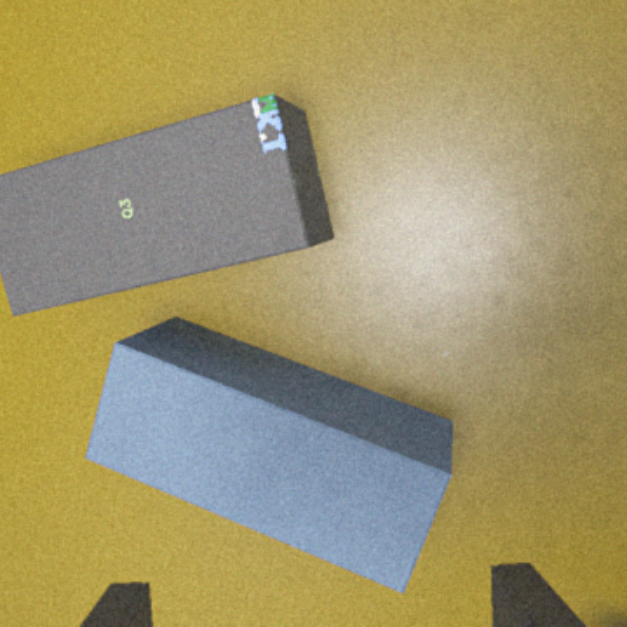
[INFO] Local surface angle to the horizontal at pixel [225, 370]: 90°
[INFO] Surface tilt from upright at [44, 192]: 90°
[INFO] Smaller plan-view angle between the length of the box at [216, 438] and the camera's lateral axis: 18°
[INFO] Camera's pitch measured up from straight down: 16°
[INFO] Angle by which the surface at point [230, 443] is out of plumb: 90°
